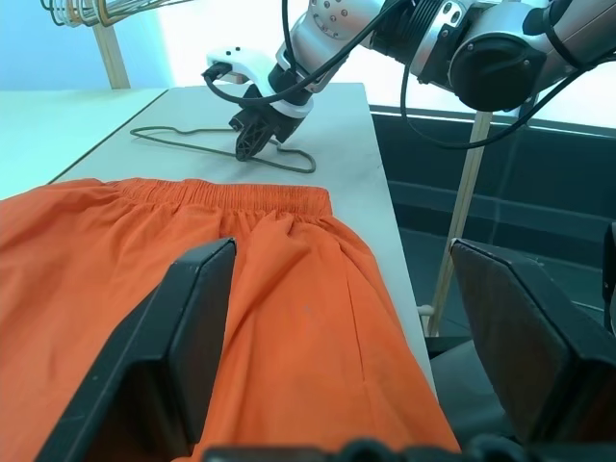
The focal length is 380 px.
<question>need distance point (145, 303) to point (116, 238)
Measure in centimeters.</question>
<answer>27.7 centimeters</answer>
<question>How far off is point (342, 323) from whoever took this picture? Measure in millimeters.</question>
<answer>234 millimeters</answer>
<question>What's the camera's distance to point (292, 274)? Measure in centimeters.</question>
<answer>27.3 centimeters</answer>
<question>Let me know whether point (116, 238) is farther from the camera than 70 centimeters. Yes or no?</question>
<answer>No</answer>
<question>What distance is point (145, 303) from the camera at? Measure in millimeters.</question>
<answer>69 millimeters</answer>
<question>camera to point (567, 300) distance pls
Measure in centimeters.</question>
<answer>6.8 centimeters</answer>
